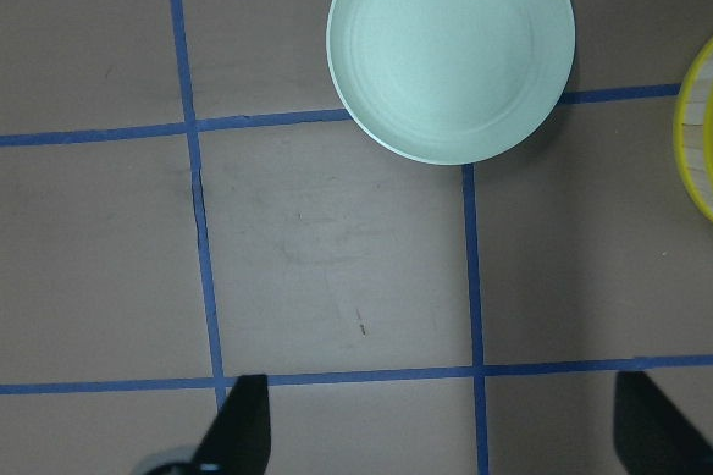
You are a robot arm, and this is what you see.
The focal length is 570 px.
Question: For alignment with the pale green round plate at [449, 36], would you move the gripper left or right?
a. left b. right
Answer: b. right

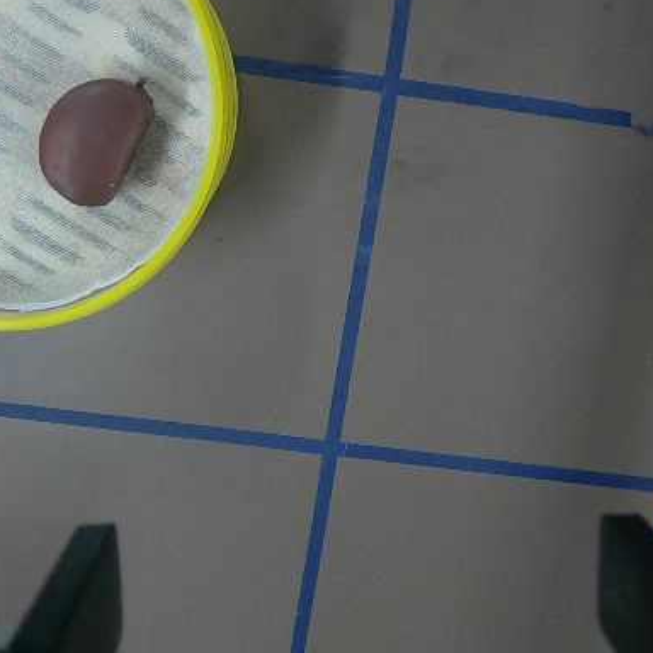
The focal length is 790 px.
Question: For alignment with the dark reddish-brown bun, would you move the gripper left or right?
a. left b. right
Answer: a. left

